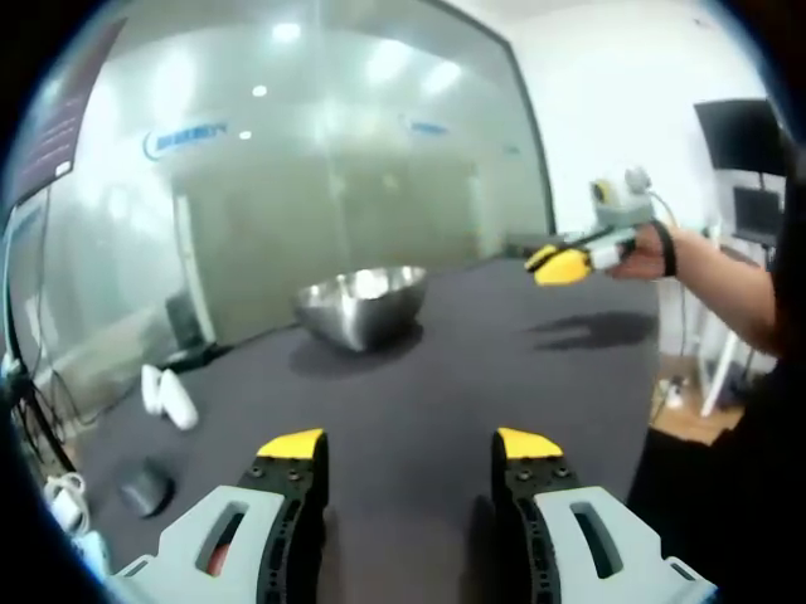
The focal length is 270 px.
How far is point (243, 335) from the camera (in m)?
0.59
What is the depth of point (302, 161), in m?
0.60
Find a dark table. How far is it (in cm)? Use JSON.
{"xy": [504, 378], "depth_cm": 24.3}
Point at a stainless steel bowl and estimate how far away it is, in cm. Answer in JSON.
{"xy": [363, 305], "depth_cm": 28.3}
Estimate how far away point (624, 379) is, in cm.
18.4
